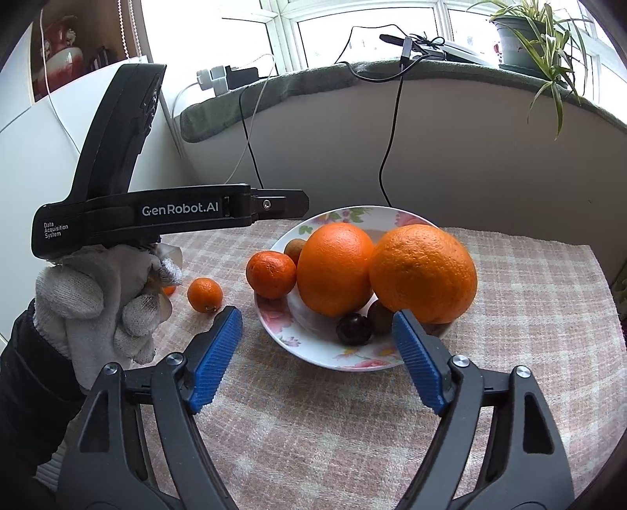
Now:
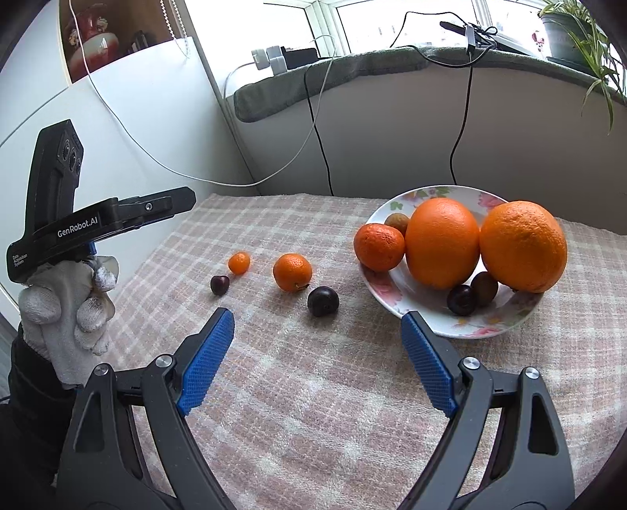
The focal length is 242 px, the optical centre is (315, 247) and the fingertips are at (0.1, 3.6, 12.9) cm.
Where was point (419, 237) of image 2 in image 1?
[304, 265]
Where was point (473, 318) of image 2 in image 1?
[364, 348]
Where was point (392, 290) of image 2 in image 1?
[283, 316]
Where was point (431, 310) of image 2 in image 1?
[319, 338]
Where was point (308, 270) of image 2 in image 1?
[217, 294]
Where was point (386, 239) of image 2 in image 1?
[270, 268]
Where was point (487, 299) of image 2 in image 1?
[384, 327]
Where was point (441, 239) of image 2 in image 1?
[323, 268]
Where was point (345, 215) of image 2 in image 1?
[265, 238]
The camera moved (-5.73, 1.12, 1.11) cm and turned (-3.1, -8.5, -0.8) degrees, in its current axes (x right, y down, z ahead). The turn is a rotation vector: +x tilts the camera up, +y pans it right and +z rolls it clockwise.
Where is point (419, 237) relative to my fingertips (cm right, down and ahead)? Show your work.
Same point in image 1: (304, 265)
Lens distortion: too large to triangulate
Depth by eye ≈ 16.5 cm
Right of the camera ≈ 7.6 cm
Down from the camera ≈ -0.8 cm
From the fingertips = (right, down, depth) - fingertips = (7.6, -0.8, 16.5) - (0.1, 3.6, 12.9) = (7.5, -4.4, 3.6) cm
Would closing now pinch that exact spot? no
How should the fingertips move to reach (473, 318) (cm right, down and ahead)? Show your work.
Same point in image 1: (364, 348)
Lens distortion: too large to triangulate
Depth by eye ≈ 14.0 cm
Right of the camera ≈ 11.3 cm
Down from the camera ≈ 5.0 cm
From the fingertips = (right, down, depth) - fingertips = (11.3, 5.0, 14.0) - (0.1, 3.6, 12.9) = (11.2, 1.4, 1.1) cm
Would closing now pinch that exact spot? no
